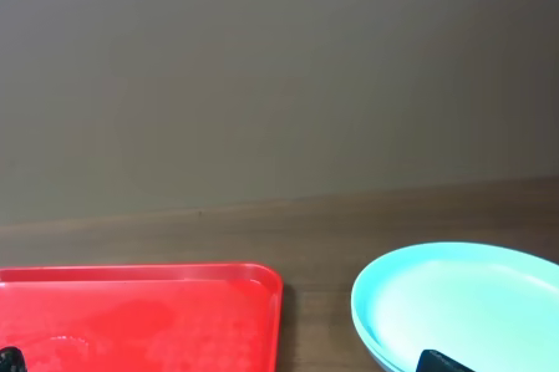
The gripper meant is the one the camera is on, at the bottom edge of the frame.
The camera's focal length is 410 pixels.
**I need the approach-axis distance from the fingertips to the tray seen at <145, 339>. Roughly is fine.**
0.23 m forward.

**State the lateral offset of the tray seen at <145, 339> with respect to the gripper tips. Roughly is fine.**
0.07 m to the left, approximately.

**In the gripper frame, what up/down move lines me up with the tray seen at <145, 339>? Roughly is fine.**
Go 0.19 m down.

